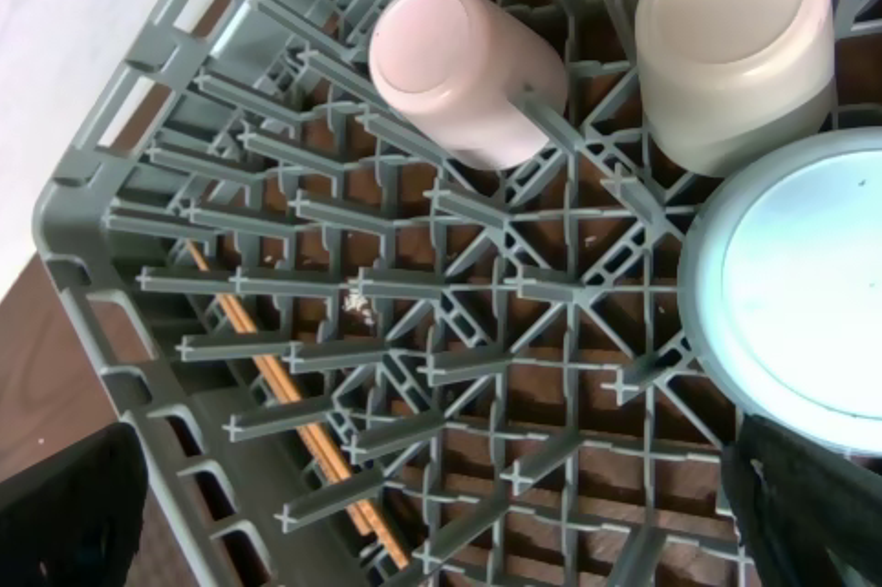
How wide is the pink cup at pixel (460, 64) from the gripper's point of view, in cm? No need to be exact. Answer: 8 cm.
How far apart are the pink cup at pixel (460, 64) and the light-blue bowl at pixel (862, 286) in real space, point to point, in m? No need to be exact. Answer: 0.16 m.
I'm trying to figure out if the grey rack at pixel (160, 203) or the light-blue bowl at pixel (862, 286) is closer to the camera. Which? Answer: The light-blue bowl.
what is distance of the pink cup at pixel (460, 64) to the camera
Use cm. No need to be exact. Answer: 24 cm.
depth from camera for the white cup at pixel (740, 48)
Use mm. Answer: 188 mm.
